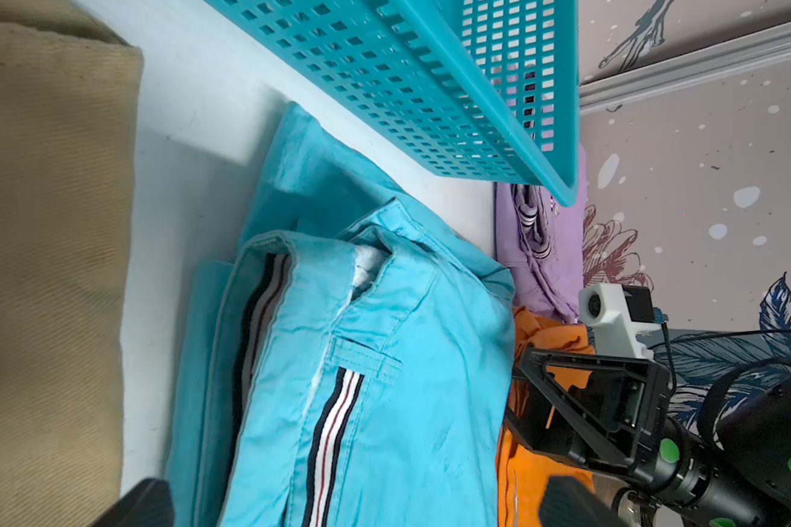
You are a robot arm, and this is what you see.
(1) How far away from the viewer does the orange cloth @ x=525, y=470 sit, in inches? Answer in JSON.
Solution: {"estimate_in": 14.4}
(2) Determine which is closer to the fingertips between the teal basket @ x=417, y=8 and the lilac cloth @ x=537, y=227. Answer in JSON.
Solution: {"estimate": "teal basket"}
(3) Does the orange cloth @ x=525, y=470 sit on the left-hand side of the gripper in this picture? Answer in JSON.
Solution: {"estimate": false}
